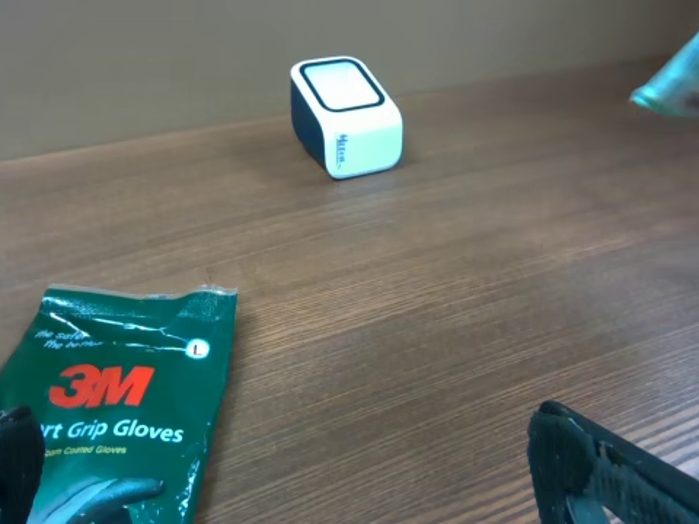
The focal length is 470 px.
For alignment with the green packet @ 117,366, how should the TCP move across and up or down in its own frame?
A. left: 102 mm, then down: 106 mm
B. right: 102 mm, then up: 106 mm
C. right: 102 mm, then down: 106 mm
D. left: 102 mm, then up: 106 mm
A. left: 102 mm, then down: 106 mm
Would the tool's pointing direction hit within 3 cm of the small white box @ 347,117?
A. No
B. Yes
A. No
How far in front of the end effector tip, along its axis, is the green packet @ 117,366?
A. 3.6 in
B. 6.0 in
B. 6.0 in
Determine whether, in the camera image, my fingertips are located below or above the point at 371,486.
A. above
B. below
A. above
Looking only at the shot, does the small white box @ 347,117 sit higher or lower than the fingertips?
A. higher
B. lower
A. higher
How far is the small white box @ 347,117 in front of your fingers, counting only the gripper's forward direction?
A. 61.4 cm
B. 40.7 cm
B. 40.7 cm
